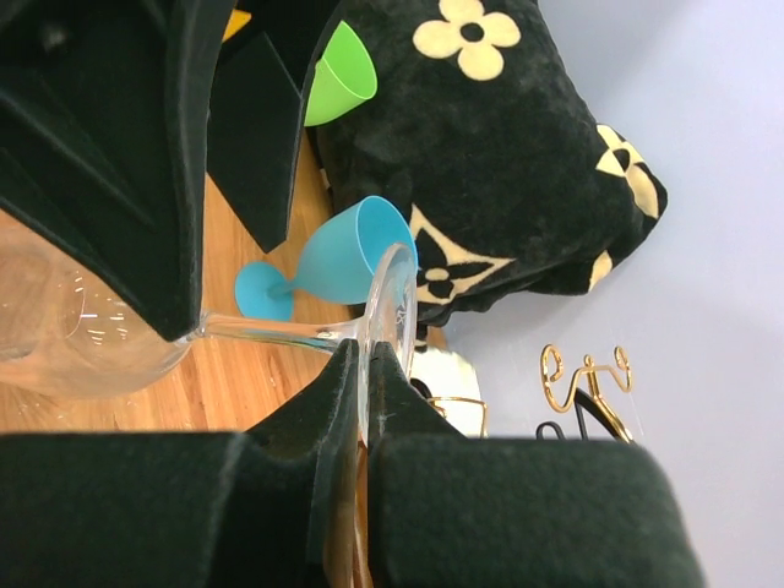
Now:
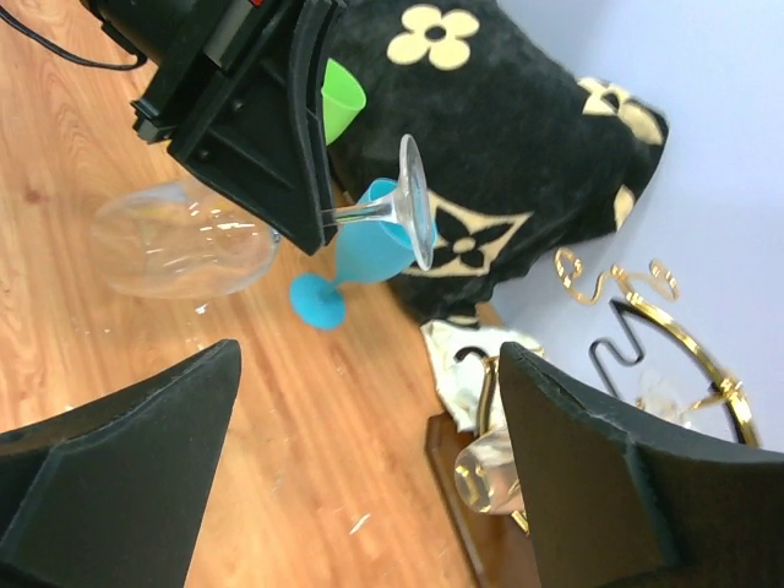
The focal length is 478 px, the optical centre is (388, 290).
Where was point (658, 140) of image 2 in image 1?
[655, 212]
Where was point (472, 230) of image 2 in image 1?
[450, 262]
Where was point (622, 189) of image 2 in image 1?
[605, 253]
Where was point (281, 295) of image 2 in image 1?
[225, 284]
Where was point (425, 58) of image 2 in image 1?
[454, 57]
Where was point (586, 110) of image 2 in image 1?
[598, 167]
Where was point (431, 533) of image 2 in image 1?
hidden
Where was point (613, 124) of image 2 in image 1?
[620, 189]
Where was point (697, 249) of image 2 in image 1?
[654, 330]
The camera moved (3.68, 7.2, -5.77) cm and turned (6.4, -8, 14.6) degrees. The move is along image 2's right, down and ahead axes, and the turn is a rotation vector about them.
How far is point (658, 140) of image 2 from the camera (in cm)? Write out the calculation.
In image 1: (655, 212)
Lens distortion: small
Corrected for the turn = (655, 212) rotated by (-6.4, 8, -14.6) degrees = (718, 183)
Parallax in x = 718 - 658 = 60 px
Pixels from centre = 718 - 388 = 330 px
Depth = (focal length * move right - pixels from centre * move ahead) / parallax = (478 * 3.68 - 330 * (-5.77)) / 60 = (1759.04 - (-1904.1)) / 60 = 3663.14 / 60 = 61.1 cm
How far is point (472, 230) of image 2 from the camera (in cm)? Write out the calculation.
In image 1: (450, 262)
Lens distortion: small
Corrected for the turn = (450, 262) rotated by (-6.4, 8, -14.6) degrees = (516, 291)
Parallax in y = 291 - 230 = 61 px
Pixels from centre = 291 - 290 = 1 px
Depth = (focal length * move down - pixels from centre * move ahead) / parallax = (478 * 7.2 - 1 * (-5.77)) / 61 = (3441.6 - (-5.77)) / 61 = 3447.37 / 61 = 56.5 cm
